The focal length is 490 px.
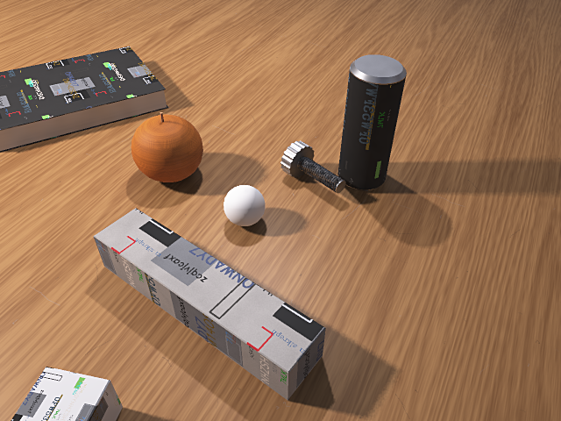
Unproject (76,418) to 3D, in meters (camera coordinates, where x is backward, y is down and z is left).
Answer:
(-0.304, 0.127, 0.123)

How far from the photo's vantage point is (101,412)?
318 mm

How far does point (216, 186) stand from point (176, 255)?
14.1cm

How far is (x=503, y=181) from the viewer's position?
53.5cm

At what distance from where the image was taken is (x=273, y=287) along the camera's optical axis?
0.43 metres

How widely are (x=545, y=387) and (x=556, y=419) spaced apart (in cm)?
2.5

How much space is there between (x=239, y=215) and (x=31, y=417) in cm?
22.3

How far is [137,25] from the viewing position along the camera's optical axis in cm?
82.0

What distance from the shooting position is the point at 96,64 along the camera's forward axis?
66.2 cm

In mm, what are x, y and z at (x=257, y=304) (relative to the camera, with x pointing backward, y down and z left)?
(-364, 70, 17)

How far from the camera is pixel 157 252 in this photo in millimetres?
402

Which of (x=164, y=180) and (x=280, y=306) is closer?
(x=280, y=306)

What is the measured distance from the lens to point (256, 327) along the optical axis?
34.9cm

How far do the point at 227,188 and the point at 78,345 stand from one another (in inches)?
8.33

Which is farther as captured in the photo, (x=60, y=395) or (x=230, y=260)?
(x=230, y=260)

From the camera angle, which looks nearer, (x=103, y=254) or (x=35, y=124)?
(x=103, y=254)

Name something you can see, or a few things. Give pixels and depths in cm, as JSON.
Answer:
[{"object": "can", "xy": [370, 120], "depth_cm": 45.7}, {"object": "book", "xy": [64, 97], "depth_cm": 59.9}, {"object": "bolt", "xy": [304, 163], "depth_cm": 51.6}, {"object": "box", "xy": [214, 301], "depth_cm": 36.6}]

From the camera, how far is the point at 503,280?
43.2cm
